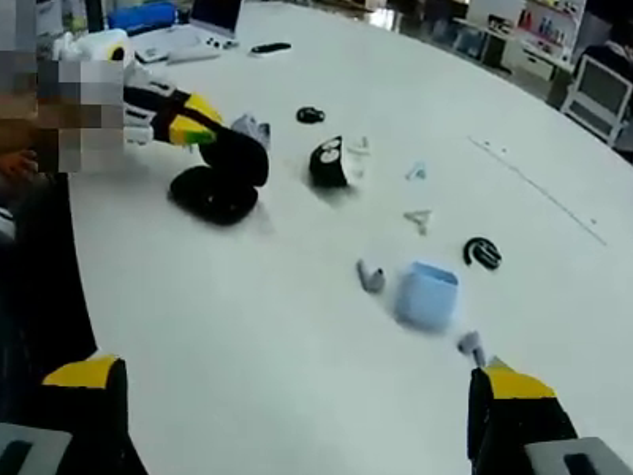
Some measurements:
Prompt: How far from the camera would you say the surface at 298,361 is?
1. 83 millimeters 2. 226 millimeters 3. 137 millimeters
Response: 2

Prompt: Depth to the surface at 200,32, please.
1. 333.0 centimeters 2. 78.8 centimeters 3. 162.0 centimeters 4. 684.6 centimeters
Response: 2

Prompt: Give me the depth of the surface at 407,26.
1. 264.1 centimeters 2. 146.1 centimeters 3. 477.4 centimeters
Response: 3

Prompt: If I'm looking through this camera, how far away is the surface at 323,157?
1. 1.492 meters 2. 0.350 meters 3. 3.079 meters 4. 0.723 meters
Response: 2

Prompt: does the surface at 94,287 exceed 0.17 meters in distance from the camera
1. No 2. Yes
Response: 2

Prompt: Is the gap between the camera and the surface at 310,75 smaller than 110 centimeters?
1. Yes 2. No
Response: 1

